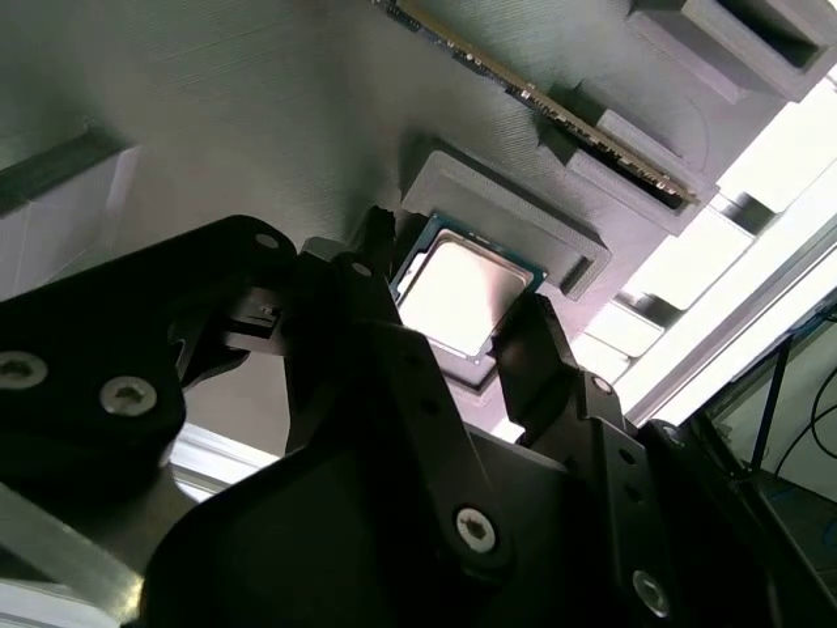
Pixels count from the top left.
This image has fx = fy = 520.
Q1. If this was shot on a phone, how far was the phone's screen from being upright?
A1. 56 deg

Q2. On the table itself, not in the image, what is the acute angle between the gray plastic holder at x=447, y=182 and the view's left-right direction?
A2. 30 deg

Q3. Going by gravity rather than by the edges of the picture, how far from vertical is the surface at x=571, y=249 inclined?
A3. 84 deg

